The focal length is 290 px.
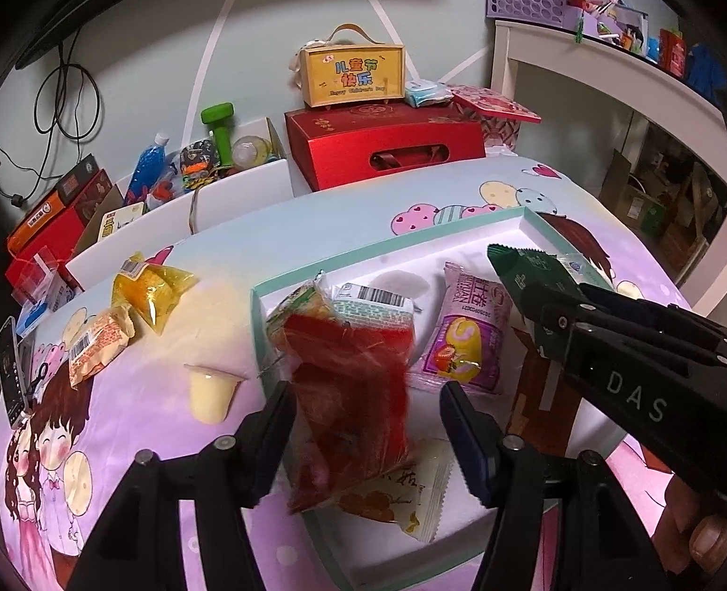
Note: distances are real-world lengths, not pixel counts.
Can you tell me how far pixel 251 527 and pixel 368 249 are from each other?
0.752 ft

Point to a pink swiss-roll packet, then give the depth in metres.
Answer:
(467, 337), 0.169 metres

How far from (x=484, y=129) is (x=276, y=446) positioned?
68.7cm

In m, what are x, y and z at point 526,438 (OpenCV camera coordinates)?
(0.095, 0.081, 0.133)

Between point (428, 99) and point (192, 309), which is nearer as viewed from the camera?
point (192, 309)

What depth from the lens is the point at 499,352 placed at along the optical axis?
16.2 centimetres

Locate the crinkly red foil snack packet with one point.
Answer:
[351, 403]

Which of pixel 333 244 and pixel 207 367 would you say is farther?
pixel 333 244

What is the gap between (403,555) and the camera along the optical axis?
0.382 feet

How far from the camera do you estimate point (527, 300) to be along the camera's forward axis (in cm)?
13.2

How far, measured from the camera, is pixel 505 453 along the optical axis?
66 mm

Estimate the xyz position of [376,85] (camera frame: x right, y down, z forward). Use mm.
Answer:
(26, -434, 484)

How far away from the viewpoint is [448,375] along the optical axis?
0.540ft

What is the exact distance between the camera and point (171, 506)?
0.163 feet

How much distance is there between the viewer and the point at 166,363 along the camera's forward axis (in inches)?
8.19

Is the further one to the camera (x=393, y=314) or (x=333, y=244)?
(x=333, y=244)

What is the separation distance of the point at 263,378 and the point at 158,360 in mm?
127

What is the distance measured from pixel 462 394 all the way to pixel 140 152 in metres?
0.76

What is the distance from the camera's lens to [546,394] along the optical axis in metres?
0.14
